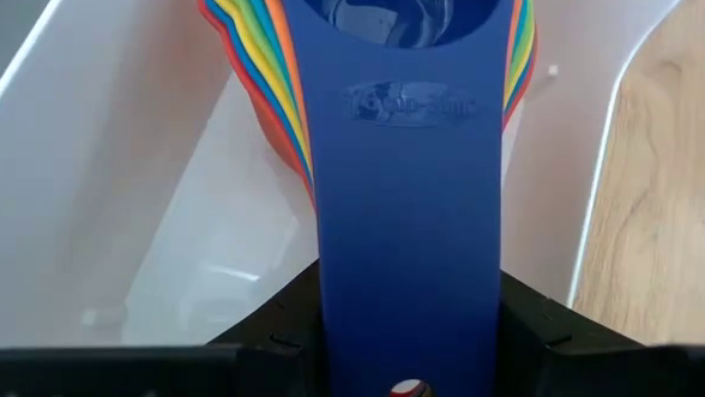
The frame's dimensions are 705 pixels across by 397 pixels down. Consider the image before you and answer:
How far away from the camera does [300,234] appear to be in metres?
0.151

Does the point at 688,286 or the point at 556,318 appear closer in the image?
the point at 556,318

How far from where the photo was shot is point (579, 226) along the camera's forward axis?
16.5 centimetres

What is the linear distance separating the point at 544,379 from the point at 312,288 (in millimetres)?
45

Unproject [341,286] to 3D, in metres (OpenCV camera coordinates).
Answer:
(-0.002, 0.015, 0.067)

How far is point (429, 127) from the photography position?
0.215ft

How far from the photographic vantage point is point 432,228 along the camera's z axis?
6.7 centimetres

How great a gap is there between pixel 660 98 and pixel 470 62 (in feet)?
0.586

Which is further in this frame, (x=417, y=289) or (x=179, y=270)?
(x=179, y=270)

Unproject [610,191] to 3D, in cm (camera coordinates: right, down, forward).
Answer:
(11.6, -0.3, 17.0)

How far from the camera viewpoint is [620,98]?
181 mm

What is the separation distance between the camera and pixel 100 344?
13.6 centimetres

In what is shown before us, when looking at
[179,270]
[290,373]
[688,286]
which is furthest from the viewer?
[688,286]

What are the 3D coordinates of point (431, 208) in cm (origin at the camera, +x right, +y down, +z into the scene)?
(1.4, 0.2, 6.7)

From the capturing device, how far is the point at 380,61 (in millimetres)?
64

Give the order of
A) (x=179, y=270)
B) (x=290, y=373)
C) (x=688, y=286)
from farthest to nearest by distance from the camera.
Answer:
1. (x=688, y=286)
2. (x=179, y=270)
3. (x=290, y=373)

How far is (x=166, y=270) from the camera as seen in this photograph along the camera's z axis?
0.143 m

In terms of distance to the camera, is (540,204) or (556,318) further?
(540,204)

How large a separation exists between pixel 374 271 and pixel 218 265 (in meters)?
0.096

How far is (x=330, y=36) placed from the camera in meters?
0.064

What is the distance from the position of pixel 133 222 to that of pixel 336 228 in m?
0.105

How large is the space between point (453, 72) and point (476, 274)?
0.035m
